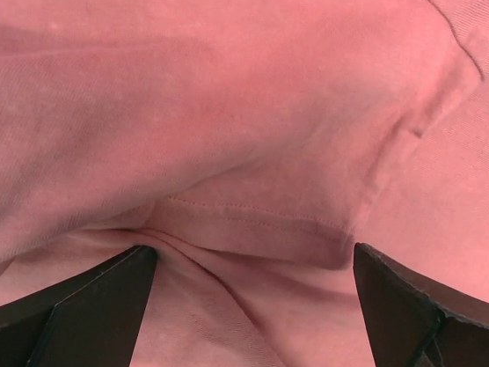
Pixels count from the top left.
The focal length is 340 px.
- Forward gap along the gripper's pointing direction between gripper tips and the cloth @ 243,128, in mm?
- Around 22 millimeters forward.
